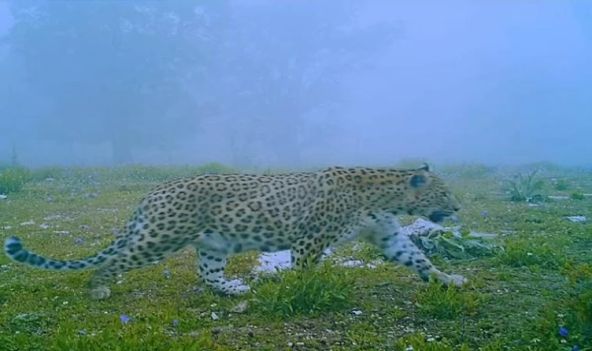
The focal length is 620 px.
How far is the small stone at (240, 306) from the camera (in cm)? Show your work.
Edge pixels: (233, 312), (247, 300)
Physical size ≈ 12.8 cm
Size in the image = √((247 - 233)² + (312 - 300)²) = 18 px
Distance from the camera = focal length × physical size / size in the image = 620 × 12.8 / 18 = 440.9 cm
